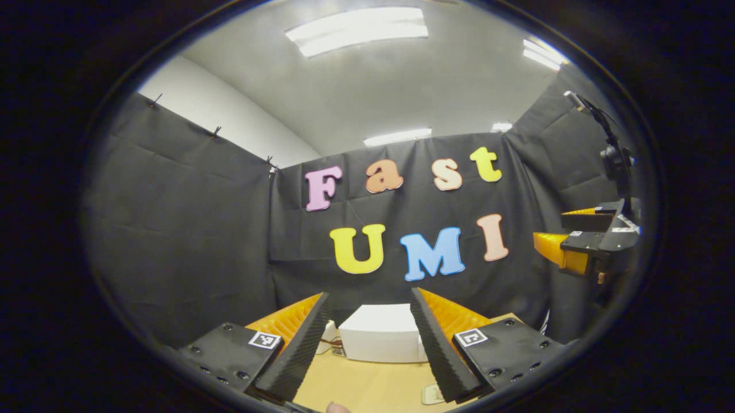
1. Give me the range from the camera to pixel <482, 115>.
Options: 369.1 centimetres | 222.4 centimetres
222.4 centimetres
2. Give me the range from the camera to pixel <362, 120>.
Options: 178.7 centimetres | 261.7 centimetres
261.7 centimetres
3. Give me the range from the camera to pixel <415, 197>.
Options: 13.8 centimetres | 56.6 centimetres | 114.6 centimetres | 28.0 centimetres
114.6 centimetres
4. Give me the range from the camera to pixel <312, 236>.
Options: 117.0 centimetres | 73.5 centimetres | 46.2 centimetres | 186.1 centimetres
117.0 centimetres
